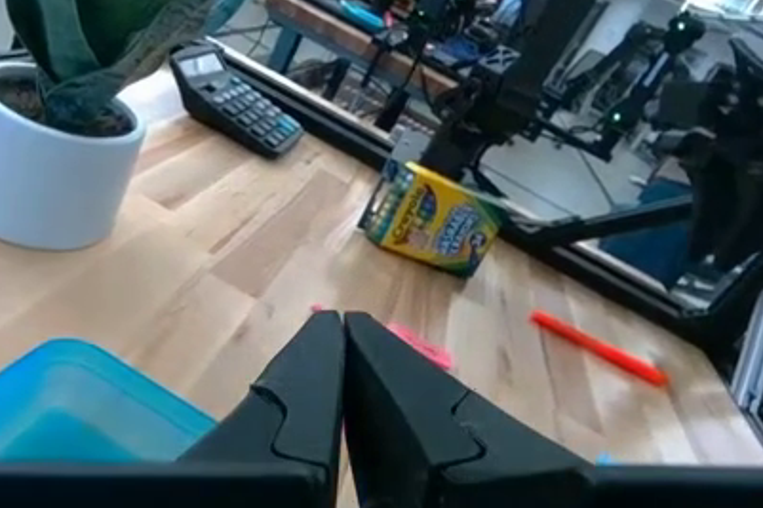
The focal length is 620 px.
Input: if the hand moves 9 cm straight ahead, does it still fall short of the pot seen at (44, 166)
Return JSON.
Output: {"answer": true}
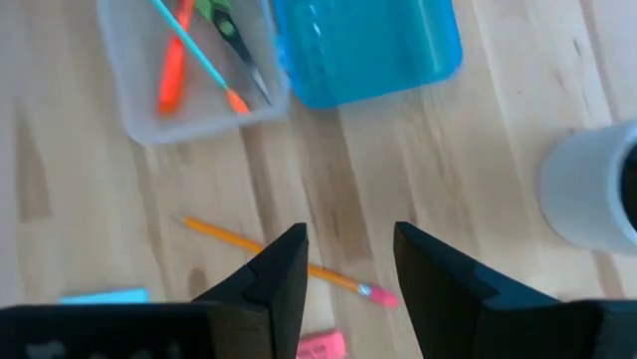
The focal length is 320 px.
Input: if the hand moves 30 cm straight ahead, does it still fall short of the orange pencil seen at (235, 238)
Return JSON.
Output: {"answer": false}
